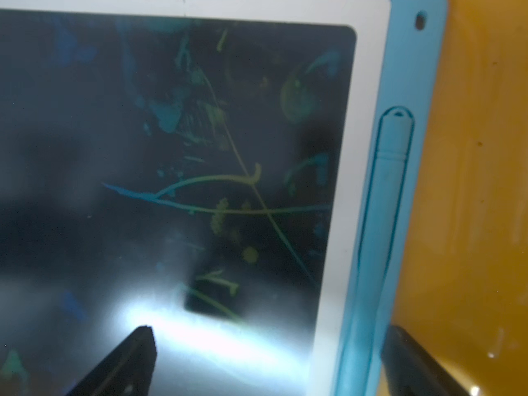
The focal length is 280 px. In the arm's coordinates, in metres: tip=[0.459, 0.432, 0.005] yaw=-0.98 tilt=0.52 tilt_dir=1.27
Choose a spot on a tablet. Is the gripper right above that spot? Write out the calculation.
Tablet: pixel (157, 145)
Where the gripper would land: (276, 338)
Error right in the image ≈ -0.041 m
Error up in the image ≈ 0.063 m
Image right, in the arm's axes = (cos(yaw), sin(yaw)) = (cos(-0.98), sin(-0.98)) = (0.557, -0.830)
Image up, in the arm's axes = (-sin(yaw), cos(yaw)) = (0.830, 0.557)
Move = error right × image right + error up × image up = -0.041 × (0.557, -0.830) + 0.063 × (0.830, 0.557) = (0.029, 0.069) m
New position = tip + move = (0.459, 0.432) + (0.029, 0.069) = (0.488, 0.501) m
Length of the move = √(0.029² + 0.069²) = 0.075 m
Lined up (within 0.02 m)? 0.075 ≥ 0.02, so no
